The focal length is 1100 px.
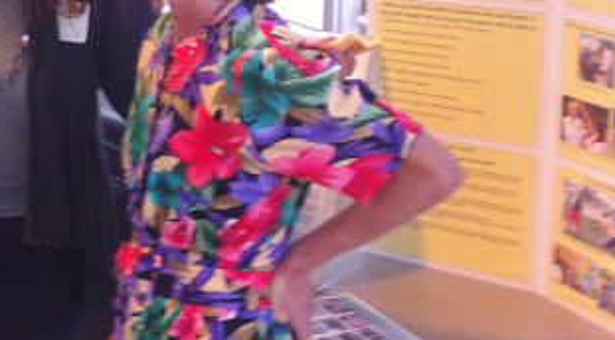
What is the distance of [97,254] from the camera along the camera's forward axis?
1707 millimetres

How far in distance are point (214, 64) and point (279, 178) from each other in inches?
5.7

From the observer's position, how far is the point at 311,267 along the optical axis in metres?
1.27

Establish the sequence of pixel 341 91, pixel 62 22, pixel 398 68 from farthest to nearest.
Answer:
pixel 398 68, pixel 62 22, pixel 341 91

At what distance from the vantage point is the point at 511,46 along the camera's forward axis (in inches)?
71.1

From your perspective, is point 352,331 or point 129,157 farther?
point 352,331

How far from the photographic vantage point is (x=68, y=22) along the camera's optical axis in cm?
163

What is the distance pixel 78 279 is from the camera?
175cm

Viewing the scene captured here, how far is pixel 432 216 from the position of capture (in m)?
1.93

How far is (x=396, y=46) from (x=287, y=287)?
0.77 meters

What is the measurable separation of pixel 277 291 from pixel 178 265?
4.6 inches

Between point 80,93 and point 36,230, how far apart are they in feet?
0.71

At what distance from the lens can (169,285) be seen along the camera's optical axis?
4.19 feet

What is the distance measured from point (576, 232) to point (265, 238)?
0.70 m

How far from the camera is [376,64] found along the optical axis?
195 cm

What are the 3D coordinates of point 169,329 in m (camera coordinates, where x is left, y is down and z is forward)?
(0.16, 0.18, 1.27)

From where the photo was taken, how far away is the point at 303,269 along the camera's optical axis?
1.27 meters

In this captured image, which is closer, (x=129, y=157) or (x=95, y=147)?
(x=129, y=157)

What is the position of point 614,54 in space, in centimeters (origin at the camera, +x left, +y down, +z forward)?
(-45, -17, 166)

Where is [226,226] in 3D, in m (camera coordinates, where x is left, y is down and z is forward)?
(0.09, 0.06, 1.23)

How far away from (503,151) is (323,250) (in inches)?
26.0

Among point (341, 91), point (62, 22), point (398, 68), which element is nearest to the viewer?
point (341, 91)

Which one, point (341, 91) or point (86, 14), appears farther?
point (86, 14)
